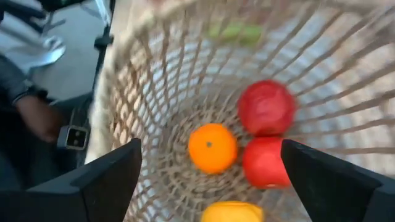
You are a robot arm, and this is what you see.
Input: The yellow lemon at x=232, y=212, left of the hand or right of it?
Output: Right.
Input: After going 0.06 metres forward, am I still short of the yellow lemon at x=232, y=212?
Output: Yep.
